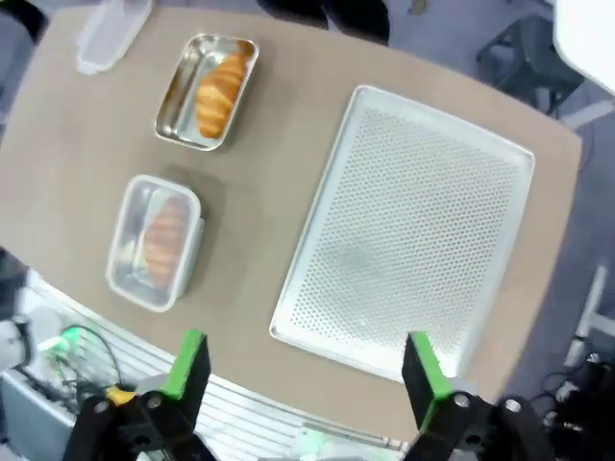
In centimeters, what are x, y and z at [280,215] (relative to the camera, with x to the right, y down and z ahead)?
(-4.4, -3.2, 52.2)

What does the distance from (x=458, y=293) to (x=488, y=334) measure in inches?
3.58

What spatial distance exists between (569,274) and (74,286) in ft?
6.023

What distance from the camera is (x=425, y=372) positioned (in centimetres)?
10.7

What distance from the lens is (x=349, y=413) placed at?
51.6 centimetres

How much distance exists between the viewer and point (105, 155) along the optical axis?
0.555 meters

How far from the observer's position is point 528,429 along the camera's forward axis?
0.074m

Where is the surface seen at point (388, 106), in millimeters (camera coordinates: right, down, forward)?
(121, -199, 496)

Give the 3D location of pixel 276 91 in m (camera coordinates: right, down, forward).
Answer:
(-0.052, -0.229, 0.516)

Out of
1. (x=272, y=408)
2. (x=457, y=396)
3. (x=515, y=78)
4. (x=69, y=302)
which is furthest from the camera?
(x=515, y=78)

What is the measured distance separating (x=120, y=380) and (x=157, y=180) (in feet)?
1.801

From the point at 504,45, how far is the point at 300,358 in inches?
56.44

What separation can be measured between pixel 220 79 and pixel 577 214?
161.7cm

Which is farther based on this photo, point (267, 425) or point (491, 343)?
point (267, 425)

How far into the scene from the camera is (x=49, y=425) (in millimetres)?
664

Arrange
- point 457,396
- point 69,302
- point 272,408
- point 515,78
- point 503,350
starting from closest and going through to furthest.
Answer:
point 457,396 < point 503,350 < point 272,408 < point 69,302 < point 515,78

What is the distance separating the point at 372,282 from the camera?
0.508 metres

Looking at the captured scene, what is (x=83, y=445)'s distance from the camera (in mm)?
67

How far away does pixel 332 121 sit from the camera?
50.8cm

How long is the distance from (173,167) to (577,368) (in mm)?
1925

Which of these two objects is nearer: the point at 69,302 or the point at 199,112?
the point at 199,112

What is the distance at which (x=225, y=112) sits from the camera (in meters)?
0.493
